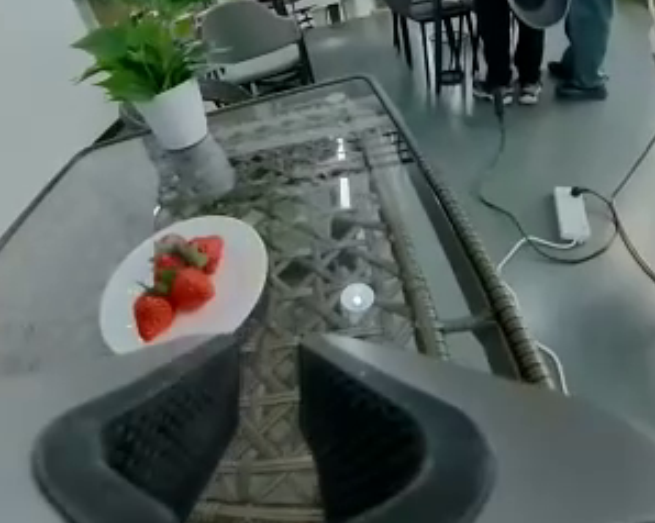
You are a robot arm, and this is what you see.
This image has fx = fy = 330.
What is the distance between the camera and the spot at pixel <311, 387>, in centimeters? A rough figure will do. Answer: I'd estimate 11 cm.
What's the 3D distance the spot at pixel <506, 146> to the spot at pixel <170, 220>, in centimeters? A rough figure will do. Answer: That's roughly 146 cm.
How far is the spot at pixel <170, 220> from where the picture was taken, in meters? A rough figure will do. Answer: 0.36 m or so.
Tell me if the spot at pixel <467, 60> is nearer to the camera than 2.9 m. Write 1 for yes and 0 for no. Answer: 1
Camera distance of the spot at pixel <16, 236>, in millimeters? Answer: The depth is 400 mm.
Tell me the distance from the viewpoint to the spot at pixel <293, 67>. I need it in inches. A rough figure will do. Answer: It's roughly 57 in from the lens.
